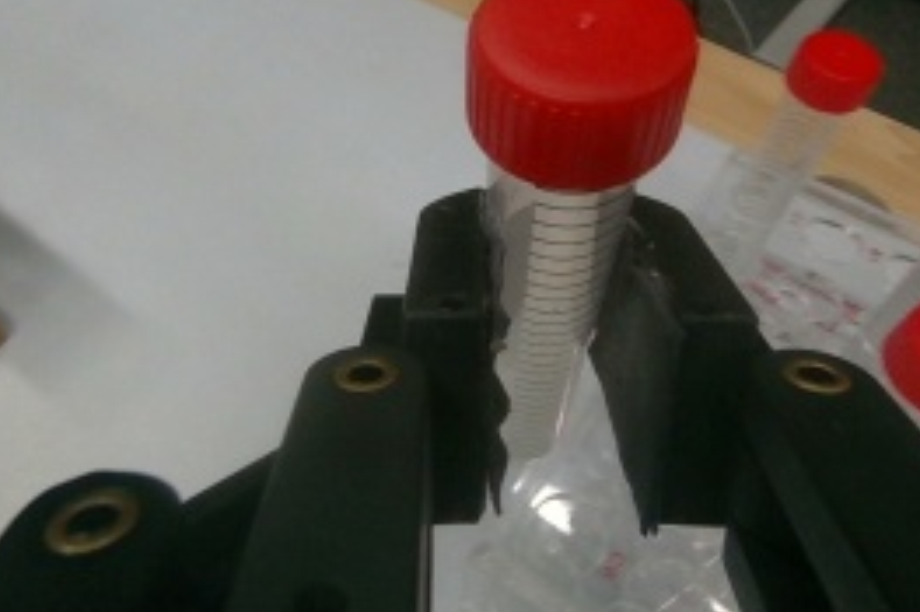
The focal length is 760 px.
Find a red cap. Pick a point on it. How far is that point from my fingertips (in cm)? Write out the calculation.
Where the fingertips would meet: at (531, 260), depth: about 11.2 cm
Red cap: at (582, 36), depth: about 5.5 cm
Ahead = object depth - fingertip depth = 5.5 - 11.2 = -5.7 cm
Right of the fingertips: about -0.1 cm
Down from the fingertips: about -2.0 cm
Distance = sqrt(ahead^2 + right^2 + down^2) = sqrt((-5.7)^2 + (-0.1)^2 + (-2.0)^2) = 6.0 cm
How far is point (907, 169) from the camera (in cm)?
37.6
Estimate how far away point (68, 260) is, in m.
0.293
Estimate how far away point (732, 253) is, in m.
0.223
